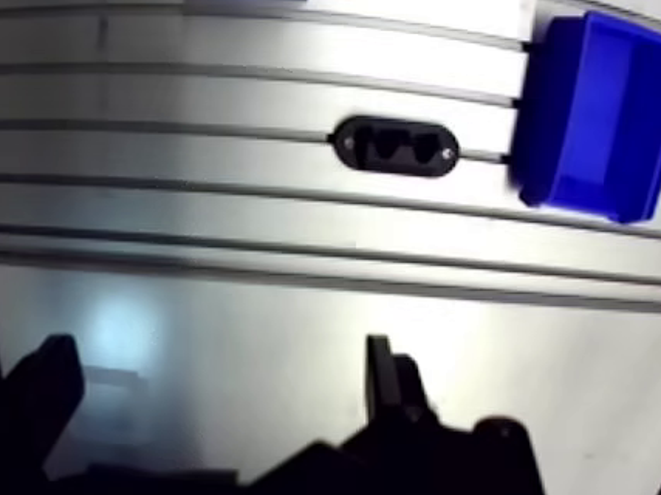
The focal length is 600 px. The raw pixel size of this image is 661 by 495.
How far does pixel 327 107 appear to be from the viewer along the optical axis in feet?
1.561

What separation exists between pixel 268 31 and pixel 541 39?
226mm

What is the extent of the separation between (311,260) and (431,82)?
186 mm

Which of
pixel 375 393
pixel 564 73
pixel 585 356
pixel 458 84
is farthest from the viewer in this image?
pixel 585 356

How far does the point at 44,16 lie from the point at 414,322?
42.7 centimetres

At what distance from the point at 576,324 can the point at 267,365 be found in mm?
304

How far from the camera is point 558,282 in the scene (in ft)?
1.781

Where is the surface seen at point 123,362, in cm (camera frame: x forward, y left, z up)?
(54.2, 20.0, -11.0)

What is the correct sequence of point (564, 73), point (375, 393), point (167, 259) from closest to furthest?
point (375, 393), point (564, 73), point (167, 259)

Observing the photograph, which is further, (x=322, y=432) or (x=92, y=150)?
(x=322, y=432)

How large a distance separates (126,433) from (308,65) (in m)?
0.408

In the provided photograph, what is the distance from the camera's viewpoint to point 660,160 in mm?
428

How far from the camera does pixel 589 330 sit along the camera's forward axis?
0.548 m

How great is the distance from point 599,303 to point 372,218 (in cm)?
24.8

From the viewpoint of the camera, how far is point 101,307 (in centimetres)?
51.7

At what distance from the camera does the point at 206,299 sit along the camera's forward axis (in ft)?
1.705

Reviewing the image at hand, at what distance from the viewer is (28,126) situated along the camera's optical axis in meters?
0.469

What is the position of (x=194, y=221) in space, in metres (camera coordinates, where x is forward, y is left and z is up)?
(0.506, 0.118, 0.023)

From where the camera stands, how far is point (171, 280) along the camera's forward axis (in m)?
0.511

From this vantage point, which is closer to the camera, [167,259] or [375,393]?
[375,393]

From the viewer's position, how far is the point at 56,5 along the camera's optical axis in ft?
1.414

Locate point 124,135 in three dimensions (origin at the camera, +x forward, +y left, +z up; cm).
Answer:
(47.5, 17.3, 9.6)
